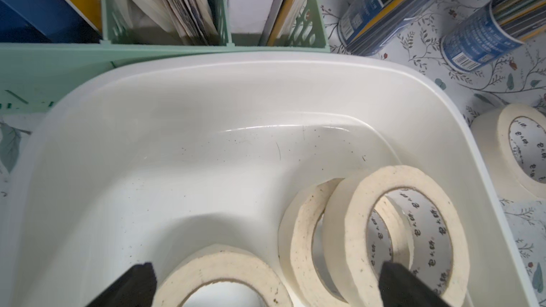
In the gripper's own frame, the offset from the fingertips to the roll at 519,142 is 0.363 m right, 0.071 m down and 0.241 m forward.
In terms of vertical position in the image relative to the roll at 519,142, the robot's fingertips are further down.
